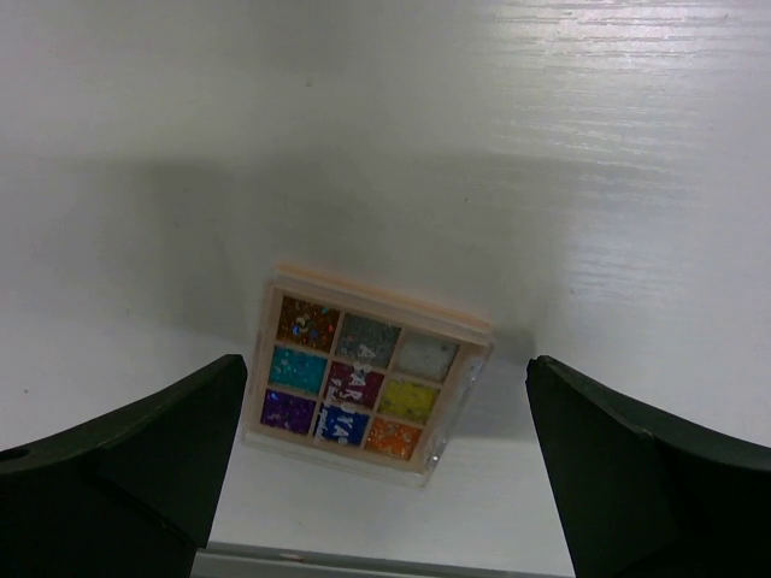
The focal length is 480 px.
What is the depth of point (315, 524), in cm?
20.3
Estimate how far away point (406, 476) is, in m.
0.18
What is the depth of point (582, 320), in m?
0.14
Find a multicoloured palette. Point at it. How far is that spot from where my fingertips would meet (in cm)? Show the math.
Where the fingertips would meet: pixel (385, 363), depth ~ 14.9 cm
Multicoloured palette: pixel (363, 378), depth ~ 15.6 cm
Forward = object depth - fingertip depth = 15.6 - 14.9 = 0.7 cm
Right of the fingertips ~ -0.7 cm
Down from the fingertips ~ 0.6 cm
Distance = sqrt(forward**2 + right**2 + down**2) = sqrt(0.7**2 + (-0.7)**2 + 0.6**2) = 1.2 cm
